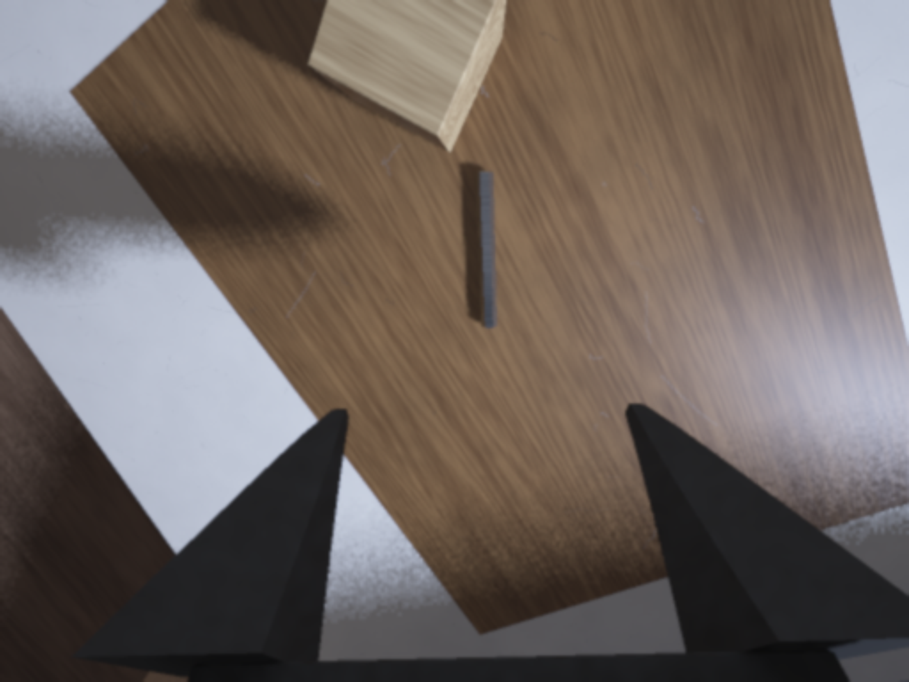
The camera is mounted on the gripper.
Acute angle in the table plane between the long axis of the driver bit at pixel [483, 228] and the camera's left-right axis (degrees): 87 deg
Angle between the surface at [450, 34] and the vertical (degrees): 90 deg
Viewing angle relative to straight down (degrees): 20 deg
